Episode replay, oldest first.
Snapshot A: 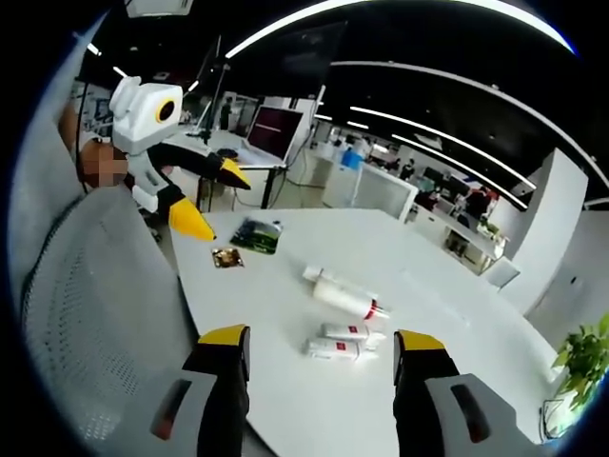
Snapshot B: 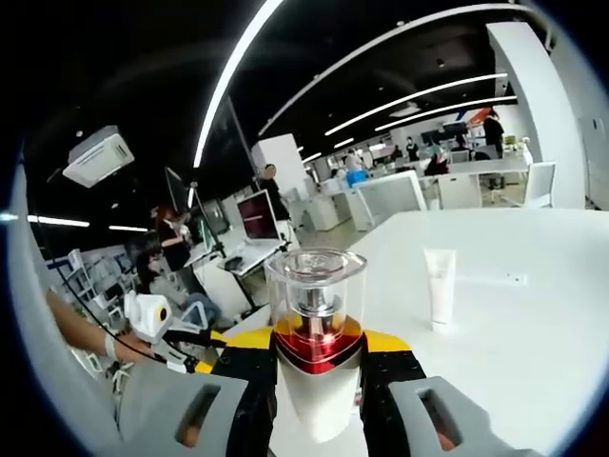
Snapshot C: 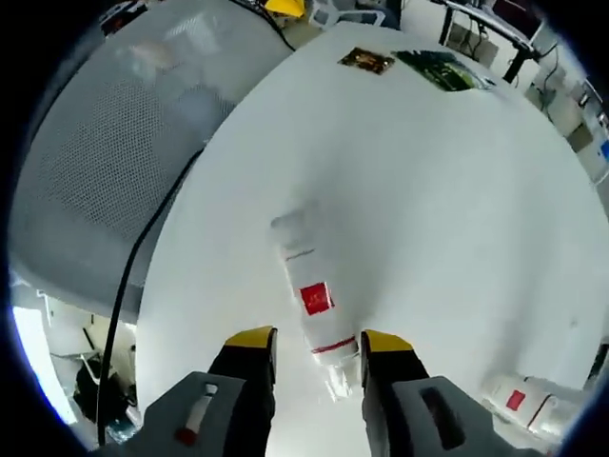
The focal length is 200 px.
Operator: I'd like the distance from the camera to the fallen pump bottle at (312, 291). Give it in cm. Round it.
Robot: 11
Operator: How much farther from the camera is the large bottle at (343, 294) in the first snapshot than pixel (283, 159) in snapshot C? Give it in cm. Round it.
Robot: 22
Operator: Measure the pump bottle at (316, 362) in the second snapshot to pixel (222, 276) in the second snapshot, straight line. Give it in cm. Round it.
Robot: 192
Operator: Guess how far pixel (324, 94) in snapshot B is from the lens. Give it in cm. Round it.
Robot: 317
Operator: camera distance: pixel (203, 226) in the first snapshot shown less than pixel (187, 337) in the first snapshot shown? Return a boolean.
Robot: True
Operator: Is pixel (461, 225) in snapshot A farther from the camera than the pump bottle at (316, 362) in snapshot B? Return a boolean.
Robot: True
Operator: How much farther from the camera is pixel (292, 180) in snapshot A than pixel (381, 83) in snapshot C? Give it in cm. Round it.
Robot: 372
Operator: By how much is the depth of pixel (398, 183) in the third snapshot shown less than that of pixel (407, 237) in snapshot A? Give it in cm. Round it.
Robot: 81
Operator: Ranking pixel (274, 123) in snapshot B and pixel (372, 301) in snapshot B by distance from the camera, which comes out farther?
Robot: pixel (274, 123) in snapshot B
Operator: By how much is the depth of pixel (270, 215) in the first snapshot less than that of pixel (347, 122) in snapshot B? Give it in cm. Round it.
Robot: 399
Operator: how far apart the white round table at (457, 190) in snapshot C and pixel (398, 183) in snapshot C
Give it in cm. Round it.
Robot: 6
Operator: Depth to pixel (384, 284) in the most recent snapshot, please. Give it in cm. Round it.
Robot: 13
